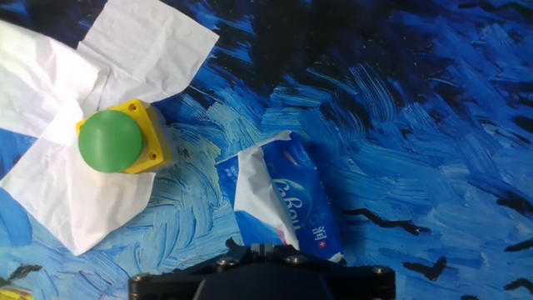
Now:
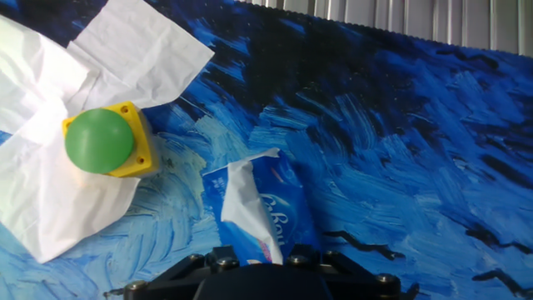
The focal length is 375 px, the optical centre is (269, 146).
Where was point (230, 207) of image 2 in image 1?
[241, 197]
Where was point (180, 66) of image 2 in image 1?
[186, 54]
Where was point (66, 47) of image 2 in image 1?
[76, 48]
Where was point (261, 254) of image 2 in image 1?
[278, 239]
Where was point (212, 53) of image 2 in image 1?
[217, 37]
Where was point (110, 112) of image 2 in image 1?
[118, 112]
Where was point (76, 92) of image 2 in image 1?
[90, 91]
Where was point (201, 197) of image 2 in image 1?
[218, 184]
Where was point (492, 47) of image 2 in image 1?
out of view
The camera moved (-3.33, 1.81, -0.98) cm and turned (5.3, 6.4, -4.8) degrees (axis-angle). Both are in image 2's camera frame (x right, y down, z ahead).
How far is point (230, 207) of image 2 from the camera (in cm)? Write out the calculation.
In image 1: (241, 197)
Lens distortion: small
With the camera's turn undone = (241, 197) rotated by (-5.3, -6.4, 4.8) degrees = (192, 230)
Shift in x = 192 − 230 = -38 px
Pixels from centre = 192 − 269 = -77 px
Depth = (focal length × move right − pixels from centre × move ahead) / shift = (375 × (-3.33) − (-77) × (-0.98)) / (-38) = (-1248.75 − 75.46) / (-38) = -1324.21 / (-38) = 34.8 cm
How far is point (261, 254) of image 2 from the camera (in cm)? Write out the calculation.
In image 1: (278, 239)
Lens distortion: small
With the camera's turn undone = (278, 239) rotated by (-5.3, -6.4, 4.8) degrees = (226, 276)
Shift in x = 226 − 261 = -35 px
Pixels from centre = 226 − 269 = -43 px
Depth = (focal length × move right − pixels from centre × move ahead) / shift = (375 × (-3.33) − (-43) × (-0.98)) / (-35) = (-1248.75 − 42.14) / (-35) = -1290.89 / (-35) = 36.9 cm
